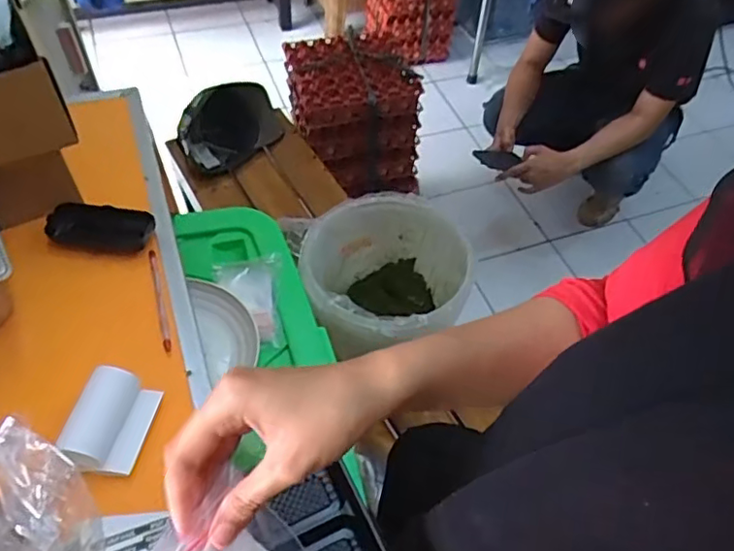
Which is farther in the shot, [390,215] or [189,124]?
[189,124]

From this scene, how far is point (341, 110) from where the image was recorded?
1444 mm

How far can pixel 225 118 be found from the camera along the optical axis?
1408 mm

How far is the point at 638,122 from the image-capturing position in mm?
1506

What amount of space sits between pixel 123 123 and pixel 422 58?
1.933 metres

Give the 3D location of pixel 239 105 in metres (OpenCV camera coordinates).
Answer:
(-0.298, -0.401, 1.440)

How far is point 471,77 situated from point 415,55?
10.28 inches

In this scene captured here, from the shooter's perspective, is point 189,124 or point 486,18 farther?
point 486,18

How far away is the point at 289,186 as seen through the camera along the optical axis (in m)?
1.337

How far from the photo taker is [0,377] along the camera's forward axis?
0.667 metres

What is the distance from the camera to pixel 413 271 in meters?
1.070

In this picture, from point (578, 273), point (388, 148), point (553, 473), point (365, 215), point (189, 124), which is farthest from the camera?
point (578, 273)

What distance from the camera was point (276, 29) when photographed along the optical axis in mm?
2605

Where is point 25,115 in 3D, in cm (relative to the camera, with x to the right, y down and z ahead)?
(-33.9, -15.9, 62.4)

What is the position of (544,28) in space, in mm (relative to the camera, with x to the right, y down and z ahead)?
(521, -725, 1730)

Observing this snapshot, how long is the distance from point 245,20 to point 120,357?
7.736 ft

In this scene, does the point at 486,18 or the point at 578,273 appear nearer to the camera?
the point at 578,273

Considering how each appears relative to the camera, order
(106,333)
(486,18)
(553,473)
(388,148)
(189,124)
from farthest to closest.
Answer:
1. (486,18)
2. (388,148)
3. (189,124)
4. (106,333)
5. (553,473)

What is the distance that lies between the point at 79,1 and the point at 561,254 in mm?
1934

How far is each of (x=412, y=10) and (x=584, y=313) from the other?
2.225 meters

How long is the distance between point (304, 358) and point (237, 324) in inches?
3.92

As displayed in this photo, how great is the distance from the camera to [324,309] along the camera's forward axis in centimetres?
83.8

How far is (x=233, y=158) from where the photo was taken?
141.5cm
